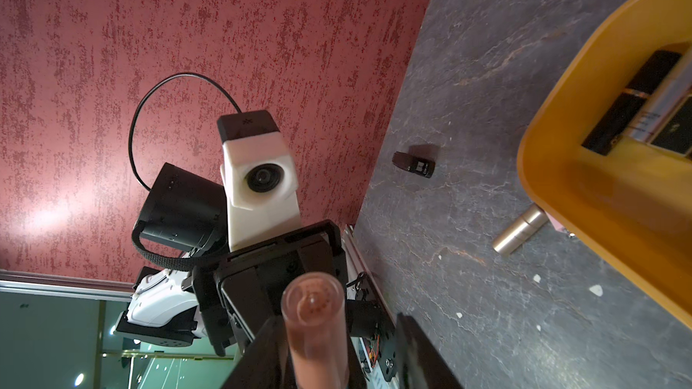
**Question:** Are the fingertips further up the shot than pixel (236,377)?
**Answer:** Yes

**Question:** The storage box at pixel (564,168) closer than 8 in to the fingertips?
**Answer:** No

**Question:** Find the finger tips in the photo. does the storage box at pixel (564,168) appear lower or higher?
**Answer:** Higher

